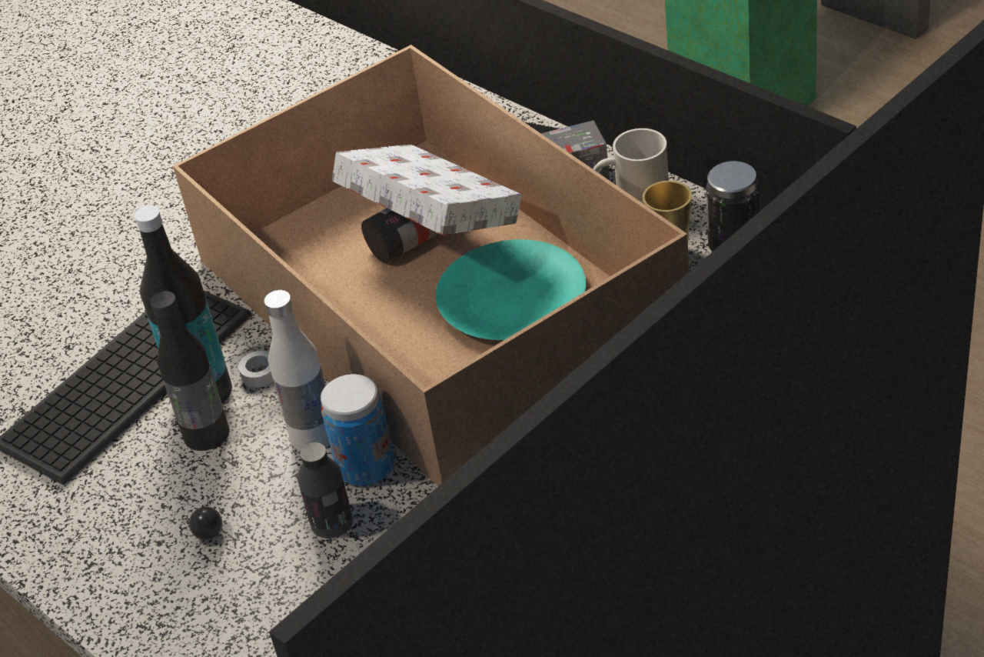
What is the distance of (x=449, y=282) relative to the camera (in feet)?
7.742

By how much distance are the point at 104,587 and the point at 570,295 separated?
0.711 m

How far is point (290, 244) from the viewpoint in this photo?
8.151 feet

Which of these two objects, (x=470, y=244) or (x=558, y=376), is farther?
(x=470, y=244)

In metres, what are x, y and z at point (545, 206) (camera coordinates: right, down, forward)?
(0.074, -0.169, 2.411)

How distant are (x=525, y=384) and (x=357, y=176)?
0.432 metres

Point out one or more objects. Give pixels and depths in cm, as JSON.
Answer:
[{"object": "mug", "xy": [638, 161], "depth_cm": 238.7}, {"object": "bottle", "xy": [295, 374], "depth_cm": 208.9}]

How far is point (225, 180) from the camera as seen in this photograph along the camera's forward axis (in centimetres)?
243.3

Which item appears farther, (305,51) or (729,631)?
(305,51)

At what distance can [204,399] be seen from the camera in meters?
2.150

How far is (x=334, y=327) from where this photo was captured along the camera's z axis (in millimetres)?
2139

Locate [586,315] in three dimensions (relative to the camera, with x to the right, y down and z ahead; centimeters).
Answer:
(11.4, -1.6, 210.1)

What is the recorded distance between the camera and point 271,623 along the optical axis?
198.6 cm

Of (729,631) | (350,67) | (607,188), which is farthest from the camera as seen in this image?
(350,67)

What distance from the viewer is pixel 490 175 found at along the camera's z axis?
250.8 centimetres

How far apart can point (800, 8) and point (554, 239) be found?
164.3cm

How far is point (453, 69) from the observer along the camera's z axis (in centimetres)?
286.7

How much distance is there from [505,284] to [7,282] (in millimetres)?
728
